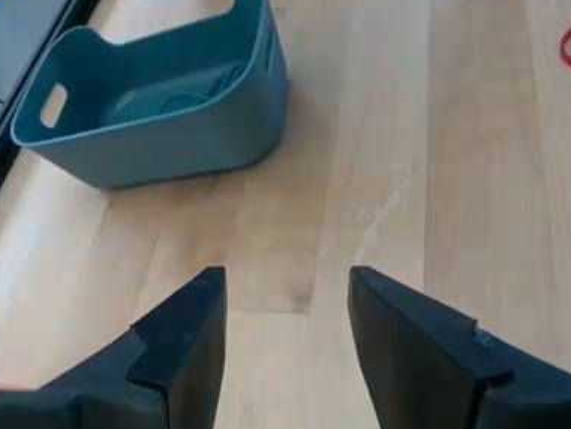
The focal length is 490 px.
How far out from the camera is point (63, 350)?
249 mm

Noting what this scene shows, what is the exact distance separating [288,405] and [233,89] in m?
0.137

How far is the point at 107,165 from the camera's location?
261 mm

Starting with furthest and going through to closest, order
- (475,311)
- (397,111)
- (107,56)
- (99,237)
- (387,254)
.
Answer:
(107,56) > (99,237) > (397,111) > (387,254) > (475,311)

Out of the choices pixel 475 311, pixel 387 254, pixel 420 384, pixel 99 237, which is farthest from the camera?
pixel 99 237

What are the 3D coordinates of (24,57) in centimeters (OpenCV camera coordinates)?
(-131.0, -78.8, 233.0)

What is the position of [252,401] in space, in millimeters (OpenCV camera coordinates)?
(-14, 77, 201)

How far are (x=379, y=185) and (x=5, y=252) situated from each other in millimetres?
243

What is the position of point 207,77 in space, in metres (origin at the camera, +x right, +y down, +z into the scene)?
(-0.052, -0.090, 0.316)

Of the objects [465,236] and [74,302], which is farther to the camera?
[74,302]

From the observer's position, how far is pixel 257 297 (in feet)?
0.740

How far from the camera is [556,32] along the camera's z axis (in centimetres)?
24.5

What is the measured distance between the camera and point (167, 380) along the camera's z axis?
0.195 feet

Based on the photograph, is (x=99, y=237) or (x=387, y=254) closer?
(x=387, y=254)

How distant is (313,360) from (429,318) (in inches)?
5.12

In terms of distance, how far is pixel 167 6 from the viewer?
15.51 inches

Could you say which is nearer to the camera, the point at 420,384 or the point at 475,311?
the point at 420,384

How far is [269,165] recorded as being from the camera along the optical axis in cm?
26.5

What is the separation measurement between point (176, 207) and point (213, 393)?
0.644 ft

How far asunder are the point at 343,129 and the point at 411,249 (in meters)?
0.080

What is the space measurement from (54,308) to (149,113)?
139 mm

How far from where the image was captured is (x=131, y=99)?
1.097ft

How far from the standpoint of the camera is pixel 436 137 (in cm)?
23.8
